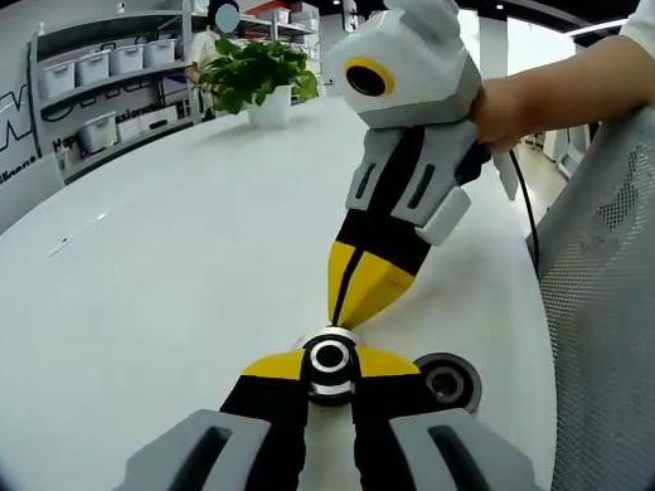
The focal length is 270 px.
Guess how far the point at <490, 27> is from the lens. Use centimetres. About 309.4 cm.
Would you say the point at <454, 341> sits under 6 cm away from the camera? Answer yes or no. No.
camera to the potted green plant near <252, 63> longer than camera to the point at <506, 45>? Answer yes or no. No.
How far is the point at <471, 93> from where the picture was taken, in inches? Close to 4.4 in.
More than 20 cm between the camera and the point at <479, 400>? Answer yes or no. No.
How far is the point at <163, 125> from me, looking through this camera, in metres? Depth: 1.856 m.
